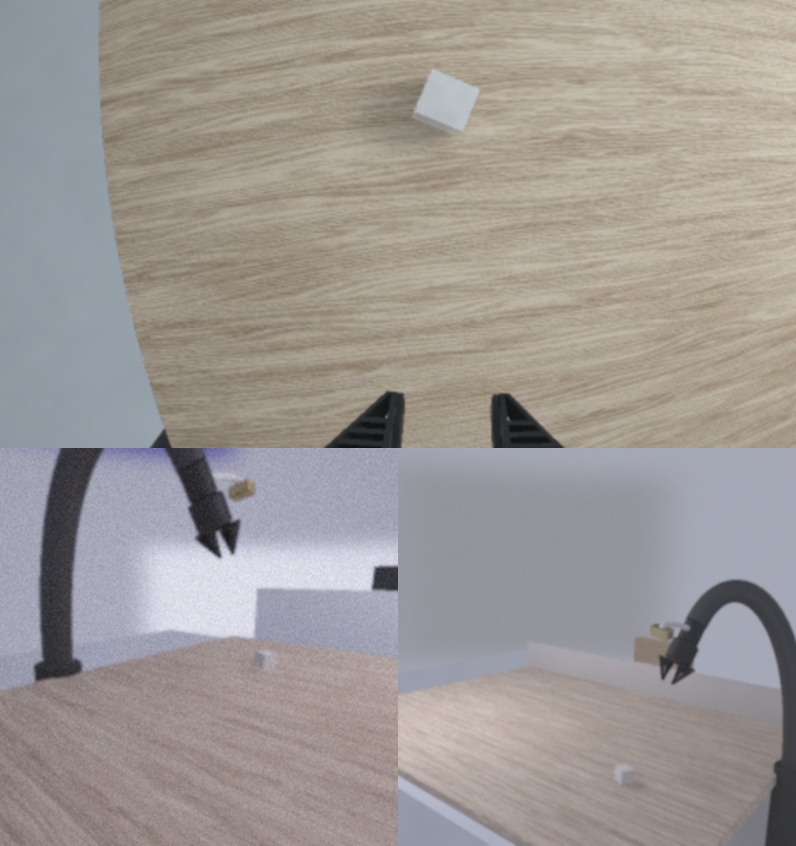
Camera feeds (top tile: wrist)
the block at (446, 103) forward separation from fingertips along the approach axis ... 0.232 m
